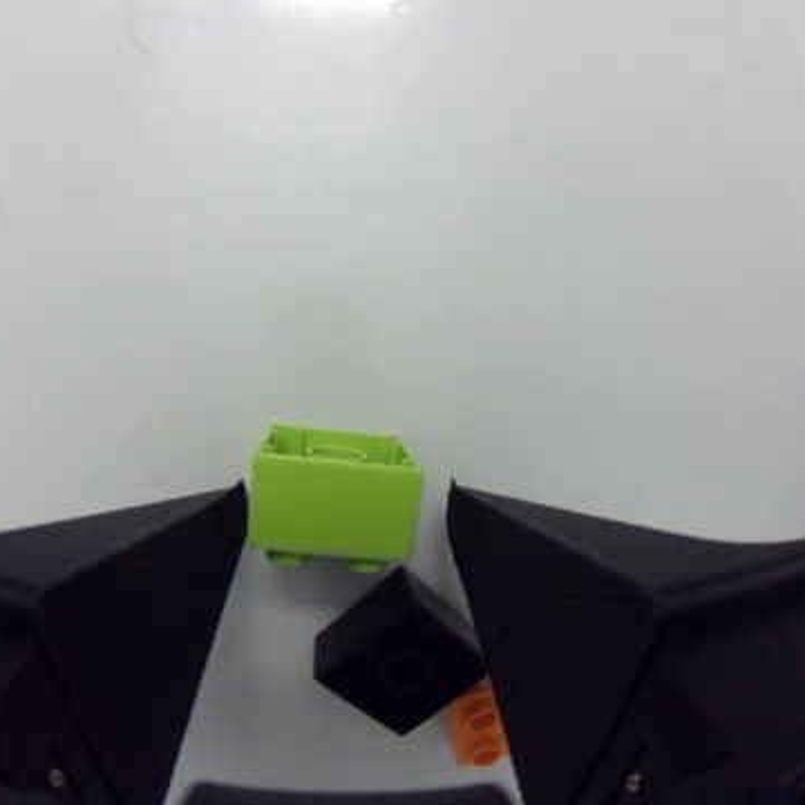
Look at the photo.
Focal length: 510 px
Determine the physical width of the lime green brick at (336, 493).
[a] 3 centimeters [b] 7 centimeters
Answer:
[a]
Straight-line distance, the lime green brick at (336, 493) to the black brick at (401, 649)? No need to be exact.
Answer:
4 centimeters.
